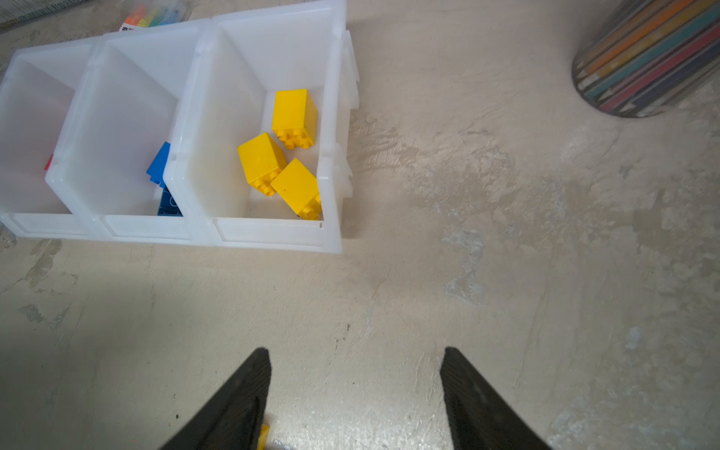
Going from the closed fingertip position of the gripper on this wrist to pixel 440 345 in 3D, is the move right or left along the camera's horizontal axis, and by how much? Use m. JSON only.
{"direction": "right", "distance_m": 0.068}

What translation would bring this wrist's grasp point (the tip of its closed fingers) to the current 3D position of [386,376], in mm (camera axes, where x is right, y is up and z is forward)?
(25, -65, 108)

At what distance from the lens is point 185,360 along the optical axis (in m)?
0.238

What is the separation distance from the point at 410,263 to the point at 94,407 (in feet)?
1.081

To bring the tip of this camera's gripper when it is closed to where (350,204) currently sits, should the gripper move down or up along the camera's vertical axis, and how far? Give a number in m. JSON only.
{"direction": "up", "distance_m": 0.066}

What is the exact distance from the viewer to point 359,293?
221 millimetres

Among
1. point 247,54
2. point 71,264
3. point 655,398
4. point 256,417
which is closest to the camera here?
point 256,417

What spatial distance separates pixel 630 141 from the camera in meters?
0.208

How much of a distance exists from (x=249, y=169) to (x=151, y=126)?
15.2cm

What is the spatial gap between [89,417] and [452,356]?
0.354m

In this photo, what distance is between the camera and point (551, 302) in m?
0.193

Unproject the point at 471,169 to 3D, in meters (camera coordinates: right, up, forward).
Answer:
(0.103, 0.044, 0.227)

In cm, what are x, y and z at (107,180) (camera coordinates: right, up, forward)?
(-23.7, 3.7, 24.1)

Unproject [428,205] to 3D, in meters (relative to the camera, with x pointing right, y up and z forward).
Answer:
(0.064, 0.014, 0.227)

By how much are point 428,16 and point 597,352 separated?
32.3 centimetres

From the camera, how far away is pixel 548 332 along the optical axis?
0.619 ft

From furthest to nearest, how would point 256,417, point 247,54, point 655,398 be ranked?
point 247,54, point 655,398, point 256,417

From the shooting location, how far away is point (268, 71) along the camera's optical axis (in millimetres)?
256

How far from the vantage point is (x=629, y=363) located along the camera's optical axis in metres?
0.176

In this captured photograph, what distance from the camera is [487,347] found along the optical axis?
0.194m

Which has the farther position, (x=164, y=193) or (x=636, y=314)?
(x=164, y=193)

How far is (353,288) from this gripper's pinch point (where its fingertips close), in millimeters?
129

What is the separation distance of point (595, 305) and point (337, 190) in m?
0.206

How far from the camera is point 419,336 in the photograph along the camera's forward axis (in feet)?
0.671

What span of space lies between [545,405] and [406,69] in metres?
0.294

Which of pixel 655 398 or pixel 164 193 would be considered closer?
pixel 655 398

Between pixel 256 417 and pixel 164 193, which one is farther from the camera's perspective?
pixel 164 193
